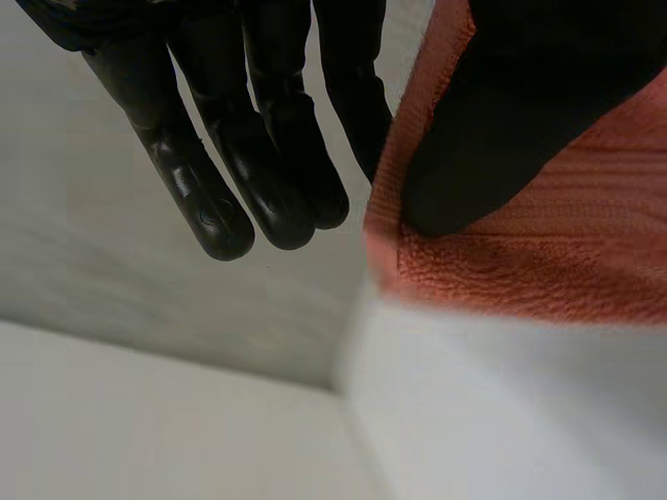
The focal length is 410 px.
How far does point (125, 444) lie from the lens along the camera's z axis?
0.40 meters

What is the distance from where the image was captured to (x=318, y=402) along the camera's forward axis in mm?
595

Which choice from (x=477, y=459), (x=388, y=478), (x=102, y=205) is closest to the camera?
(x=477, y=459)

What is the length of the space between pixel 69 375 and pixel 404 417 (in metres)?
0.40

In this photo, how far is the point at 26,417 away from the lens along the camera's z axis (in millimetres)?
401

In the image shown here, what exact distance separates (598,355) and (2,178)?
649 mm

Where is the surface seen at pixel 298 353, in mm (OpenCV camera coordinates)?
(-56, 156, 638)

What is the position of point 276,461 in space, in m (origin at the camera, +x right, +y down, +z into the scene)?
(-0.063, 0.226, 0.441)

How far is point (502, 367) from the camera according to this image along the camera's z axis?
12.90 inches

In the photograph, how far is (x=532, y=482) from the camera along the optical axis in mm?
272

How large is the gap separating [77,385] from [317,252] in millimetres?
343

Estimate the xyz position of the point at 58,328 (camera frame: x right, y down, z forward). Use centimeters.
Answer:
(-37.9, 10.3, 55.8)

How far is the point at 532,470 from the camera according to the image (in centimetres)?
27.5

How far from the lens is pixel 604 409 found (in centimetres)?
24.0

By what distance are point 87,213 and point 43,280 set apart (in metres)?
0.11

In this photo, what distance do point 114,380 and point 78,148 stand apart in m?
0.30

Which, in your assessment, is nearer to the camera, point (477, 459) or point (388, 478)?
point (477, 459)

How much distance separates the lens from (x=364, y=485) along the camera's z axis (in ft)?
1.44

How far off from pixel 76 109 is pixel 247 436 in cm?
45.1

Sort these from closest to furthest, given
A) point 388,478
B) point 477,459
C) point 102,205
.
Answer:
point 477,459
point 388,478
point 102,205

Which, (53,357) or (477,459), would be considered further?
(53,357)

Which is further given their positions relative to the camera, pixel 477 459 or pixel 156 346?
pixel 156 346

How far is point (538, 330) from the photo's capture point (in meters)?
0.30
